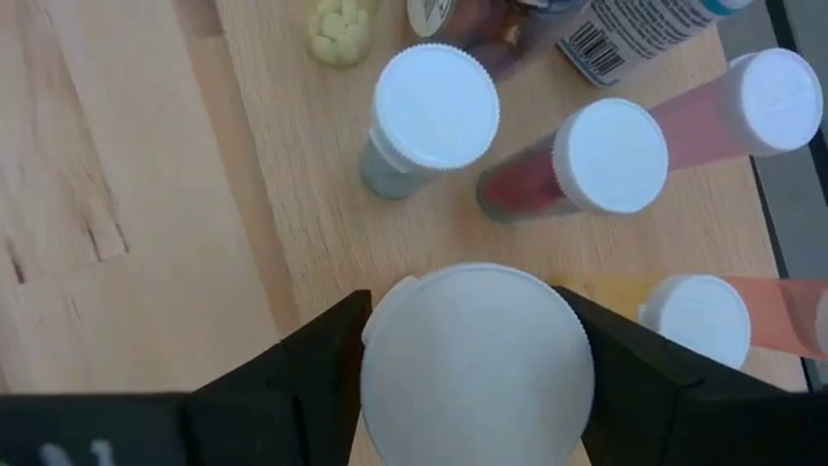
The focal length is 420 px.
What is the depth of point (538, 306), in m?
0.082
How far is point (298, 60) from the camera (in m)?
0.140
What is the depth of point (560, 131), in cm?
9.6
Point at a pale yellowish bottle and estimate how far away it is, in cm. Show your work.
Pixel: (334, 27)
Edges: (307, 33), (370, 33)
Size in the image = 370 − 307 = 63 px
Real size ≈ 2.1 cm
Distance = focal length × real size ÷ size in the image = 420 × 2.1 ÷ 63 = 14.0 cm
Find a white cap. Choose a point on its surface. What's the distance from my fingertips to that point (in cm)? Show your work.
Where the fingertips would meet: pixel (460, 306), depth ≈ 10.9 cm
White cap: pixel (479, 376), depth ≈ 8.0 cm
Ahead = object depth − fingertip depth = 8.0 − 10.9 = -2.9 cm
Right of the fingertips ≈ 0.1 cm
Down from the fingertips ≈ 0.9 cm
Total distance = √(ahead² + right² + down²) = √((-2.9)² + 0.1² + 0.9²) = 3.0 cm
